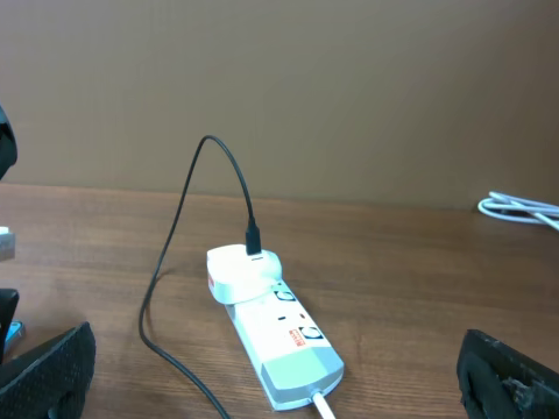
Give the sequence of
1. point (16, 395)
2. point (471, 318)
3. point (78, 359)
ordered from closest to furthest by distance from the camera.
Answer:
point (16, 395), point (78, 359), point (471, 318)

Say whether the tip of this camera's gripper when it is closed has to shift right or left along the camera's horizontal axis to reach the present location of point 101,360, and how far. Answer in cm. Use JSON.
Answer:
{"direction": "left", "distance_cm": 15.0}

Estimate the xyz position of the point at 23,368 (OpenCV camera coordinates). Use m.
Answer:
(-0.048, 0.030, 0.069)

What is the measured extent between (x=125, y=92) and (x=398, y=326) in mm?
515

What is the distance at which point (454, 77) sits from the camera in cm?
56.5

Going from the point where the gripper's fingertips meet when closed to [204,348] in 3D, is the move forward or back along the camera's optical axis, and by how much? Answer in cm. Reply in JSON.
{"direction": "forward", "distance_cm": 24.2}

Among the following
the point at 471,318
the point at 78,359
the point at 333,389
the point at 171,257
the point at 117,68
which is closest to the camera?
the point at 78,359

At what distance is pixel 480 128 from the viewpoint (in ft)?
1.959

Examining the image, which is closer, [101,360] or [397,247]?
[101,360]

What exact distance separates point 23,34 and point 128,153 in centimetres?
22.4

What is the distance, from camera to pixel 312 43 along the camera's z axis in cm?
55.1

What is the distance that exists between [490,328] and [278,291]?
0.711 ft

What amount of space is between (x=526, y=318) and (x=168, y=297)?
37.8cm

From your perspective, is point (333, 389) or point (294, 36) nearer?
point (333, 389)

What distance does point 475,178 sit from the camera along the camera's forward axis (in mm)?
633

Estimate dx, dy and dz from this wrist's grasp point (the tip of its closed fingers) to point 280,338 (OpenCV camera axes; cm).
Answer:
(0.1, 7.4, 22.3)

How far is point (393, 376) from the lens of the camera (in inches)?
12.52

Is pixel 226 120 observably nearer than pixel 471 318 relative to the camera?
No

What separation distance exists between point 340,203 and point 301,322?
1.102 ft

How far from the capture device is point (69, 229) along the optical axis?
51.9 centimetres

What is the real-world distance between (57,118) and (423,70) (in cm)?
58.2

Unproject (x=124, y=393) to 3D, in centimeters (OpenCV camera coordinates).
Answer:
(-12.0, 14.3, 29.0)

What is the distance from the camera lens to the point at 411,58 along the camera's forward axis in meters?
0.556

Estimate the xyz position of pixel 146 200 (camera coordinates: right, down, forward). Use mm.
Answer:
(-218, -14, 615)

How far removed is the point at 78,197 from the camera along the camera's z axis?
61.8cm

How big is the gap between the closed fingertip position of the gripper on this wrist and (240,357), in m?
0.255

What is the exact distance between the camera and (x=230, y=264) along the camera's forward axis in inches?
14.19
